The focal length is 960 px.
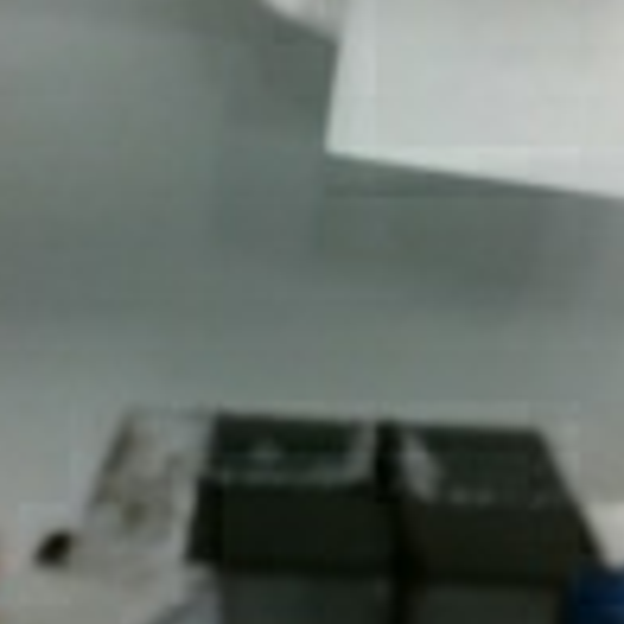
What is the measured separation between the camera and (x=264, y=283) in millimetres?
122

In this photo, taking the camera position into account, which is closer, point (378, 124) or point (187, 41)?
point (378, 124)

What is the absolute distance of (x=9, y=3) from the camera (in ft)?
0.340

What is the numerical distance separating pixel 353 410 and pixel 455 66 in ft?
0.200

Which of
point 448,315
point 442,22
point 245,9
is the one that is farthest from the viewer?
point 448,315

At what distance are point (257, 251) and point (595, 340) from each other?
4.8 centimetres

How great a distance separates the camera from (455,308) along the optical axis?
127 mm

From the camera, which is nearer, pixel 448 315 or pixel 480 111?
pixel 480 111

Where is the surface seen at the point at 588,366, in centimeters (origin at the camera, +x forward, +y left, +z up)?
(13.4, -3.9, -0.8)

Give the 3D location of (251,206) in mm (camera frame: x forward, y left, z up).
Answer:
(117, 7, 13)

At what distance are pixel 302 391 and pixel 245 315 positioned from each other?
0.047 feet

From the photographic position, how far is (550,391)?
0.135 metres

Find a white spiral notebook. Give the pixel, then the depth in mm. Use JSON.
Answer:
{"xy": [506, 54], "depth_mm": 84}

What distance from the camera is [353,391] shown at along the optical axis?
0.433 feet

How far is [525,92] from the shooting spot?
0.086m

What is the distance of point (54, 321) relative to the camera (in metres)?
0.122

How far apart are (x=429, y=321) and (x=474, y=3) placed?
5.3cm

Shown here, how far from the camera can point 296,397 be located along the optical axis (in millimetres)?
131
